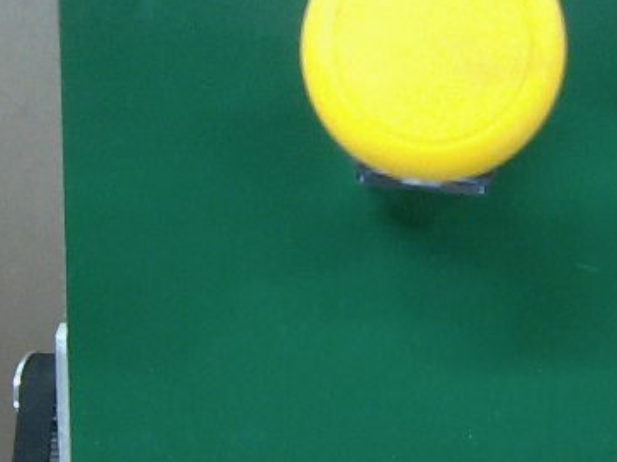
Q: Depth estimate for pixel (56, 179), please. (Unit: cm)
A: around 27.0 cm
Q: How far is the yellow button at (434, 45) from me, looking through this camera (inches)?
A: around 5.1 in
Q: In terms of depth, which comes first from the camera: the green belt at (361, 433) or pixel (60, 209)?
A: the green belt at (361, 433)
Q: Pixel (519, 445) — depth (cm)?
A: around 18.3 cm
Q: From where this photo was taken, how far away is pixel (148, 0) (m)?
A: around 0.190 m
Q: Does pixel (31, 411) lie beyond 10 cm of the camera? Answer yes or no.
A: yes
